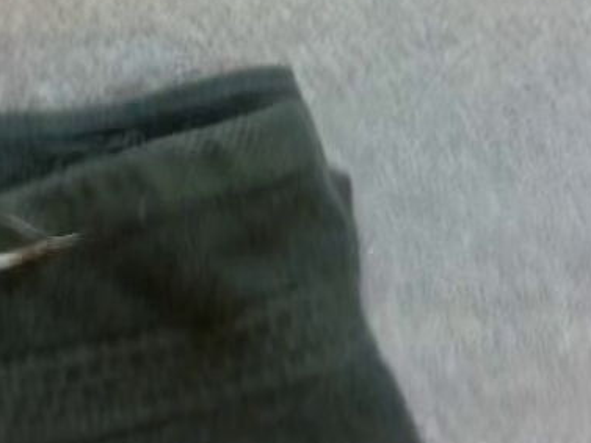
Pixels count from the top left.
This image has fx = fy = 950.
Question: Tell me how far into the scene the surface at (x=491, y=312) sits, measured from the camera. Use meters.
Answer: That's 0.324 meters.

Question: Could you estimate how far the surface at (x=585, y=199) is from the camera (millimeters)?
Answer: It's 333 millimeters away.

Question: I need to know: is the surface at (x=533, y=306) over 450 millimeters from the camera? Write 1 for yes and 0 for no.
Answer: 0

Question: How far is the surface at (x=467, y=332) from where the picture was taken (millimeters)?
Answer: Its depth is about 322 millimeters.

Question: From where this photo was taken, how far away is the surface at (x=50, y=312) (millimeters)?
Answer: It's about 256 millimeters away.

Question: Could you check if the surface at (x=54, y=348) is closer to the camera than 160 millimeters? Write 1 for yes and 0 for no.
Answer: 0

